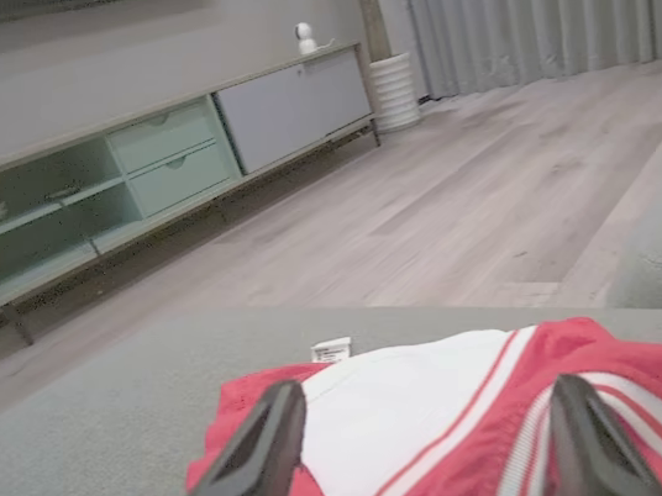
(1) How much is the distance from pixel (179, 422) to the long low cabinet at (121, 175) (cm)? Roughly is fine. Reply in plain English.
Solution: As the crow flies, pixel (179, 422) to the long low cabinet at (121, 175) is 190 centimetres.
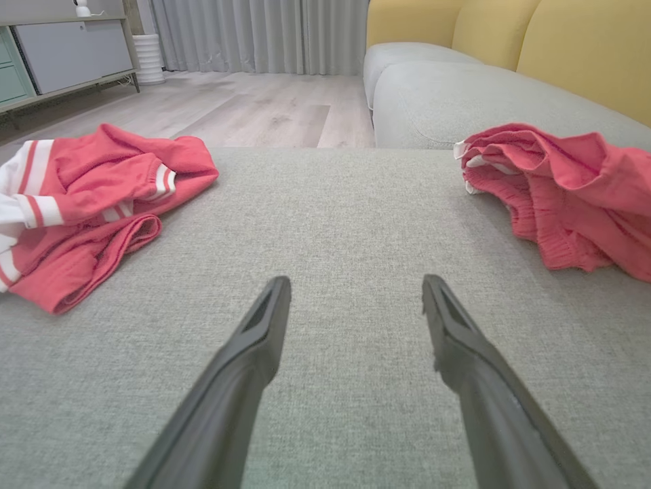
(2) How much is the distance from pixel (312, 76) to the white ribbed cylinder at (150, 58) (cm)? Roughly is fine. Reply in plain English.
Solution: As the crow flies, pixel (312, 76) to the white ribbed cylinder at (150, 58) is 139 centimetres.
